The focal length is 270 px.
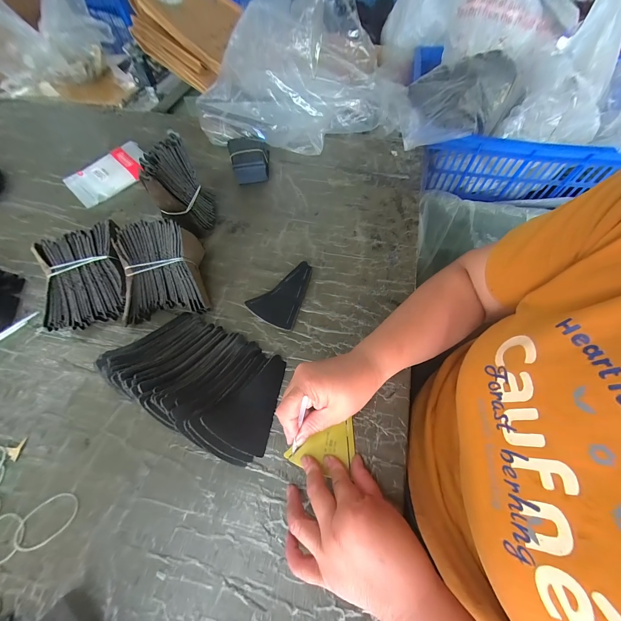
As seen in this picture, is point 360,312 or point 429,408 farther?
point 360,312

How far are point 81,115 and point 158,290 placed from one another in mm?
619

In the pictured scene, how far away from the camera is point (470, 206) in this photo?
651mm

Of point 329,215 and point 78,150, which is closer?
point 329,215

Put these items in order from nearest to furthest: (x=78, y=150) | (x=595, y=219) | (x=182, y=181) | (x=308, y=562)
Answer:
(x=595, y=219)
(x=308, y=562)
(x=182, y=181)
(x=78, y=150)

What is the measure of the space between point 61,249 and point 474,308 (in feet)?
1.908

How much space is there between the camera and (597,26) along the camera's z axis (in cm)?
62.2

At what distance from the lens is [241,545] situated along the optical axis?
0.938 ft

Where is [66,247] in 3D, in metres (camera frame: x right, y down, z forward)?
(-0.361, -0.094, 0.395)

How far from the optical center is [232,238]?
1.654 ft

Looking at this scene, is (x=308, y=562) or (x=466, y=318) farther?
(x=466, y=318)

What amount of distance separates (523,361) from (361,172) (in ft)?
1.640

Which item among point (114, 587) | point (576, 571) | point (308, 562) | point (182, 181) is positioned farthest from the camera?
point (182, 181)

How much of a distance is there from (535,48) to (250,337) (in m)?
0.943

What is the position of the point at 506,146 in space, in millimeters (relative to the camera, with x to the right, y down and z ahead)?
(441, -369, 600)

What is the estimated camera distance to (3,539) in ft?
0.972

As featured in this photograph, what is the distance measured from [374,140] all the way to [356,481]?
0.668m

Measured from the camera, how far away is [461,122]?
1.872 feet

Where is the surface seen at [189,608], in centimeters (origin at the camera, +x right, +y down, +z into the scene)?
(-12.0, 29.5, 26.4)

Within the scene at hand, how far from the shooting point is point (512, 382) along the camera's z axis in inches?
8.56

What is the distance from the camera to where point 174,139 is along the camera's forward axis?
1.404 ft

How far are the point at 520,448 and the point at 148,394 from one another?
361mm

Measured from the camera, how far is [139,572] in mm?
280
